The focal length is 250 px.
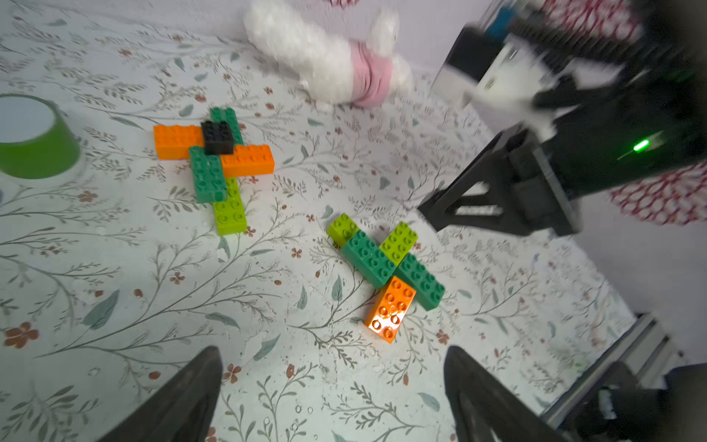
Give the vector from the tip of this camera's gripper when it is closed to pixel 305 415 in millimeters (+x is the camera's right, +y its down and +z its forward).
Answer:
(-29, 122, 136)

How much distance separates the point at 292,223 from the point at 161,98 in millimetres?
256

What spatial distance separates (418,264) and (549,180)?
193 millimetres

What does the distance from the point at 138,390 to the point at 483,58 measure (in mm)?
360

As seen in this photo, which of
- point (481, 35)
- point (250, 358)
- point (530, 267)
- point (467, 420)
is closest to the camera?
point (467, 420)

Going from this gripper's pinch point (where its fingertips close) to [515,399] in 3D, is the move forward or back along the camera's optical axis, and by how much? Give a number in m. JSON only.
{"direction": "back", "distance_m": 0.029}

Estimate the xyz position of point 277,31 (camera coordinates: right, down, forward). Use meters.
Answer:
(-0.083, -0.251, 0.355)

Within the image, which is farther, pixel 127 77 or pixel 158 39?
pixel 158 39

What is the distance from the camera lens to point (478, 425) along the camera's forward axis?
0.079m

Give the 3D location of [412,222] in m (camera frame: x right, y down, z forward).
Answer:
(0.123, 0.006, 0.400)

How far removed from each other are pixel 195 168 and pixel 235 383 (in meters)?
0.212

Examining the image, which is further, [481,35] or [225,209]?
[225,209]

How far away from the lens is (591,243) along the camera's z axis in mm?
588

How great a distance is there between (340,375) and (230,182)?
24.1 cm

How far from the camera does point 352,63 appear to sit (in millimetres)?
409

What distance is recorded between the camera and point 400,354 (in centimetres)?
28.9

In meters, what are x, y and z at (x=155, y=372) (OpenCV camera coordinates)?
(-0.154, 0.123, 0.211)

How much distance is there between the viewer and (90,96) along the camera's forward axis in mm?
318

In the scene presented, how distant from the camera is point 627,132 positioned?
0.147 metres

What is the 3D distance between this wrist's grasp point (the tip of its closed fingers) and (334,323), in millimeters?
196

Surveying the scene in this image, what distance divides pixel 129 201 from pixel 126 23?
1.098 feet

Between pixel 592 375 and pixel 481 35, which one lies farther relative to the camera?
pixel 592 375

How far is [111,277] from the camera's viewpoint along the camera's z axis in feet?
0.766

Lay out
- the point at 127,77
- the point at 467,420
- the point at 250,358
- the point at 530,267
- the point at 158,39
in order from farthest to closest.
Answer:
1. the point at 530,267
2. the point at 158,39
3. the point at 127,77
4. the point at 250,358
5. the point at 467,420

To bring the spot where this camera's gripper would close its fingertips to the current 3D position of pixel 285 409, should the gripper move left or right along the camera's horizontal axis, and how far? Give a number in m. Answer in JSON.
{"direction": "left", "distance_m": 0.047}

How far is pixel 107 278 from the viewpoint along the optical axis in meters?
0.232

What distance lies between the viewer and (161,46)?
0.406 metres
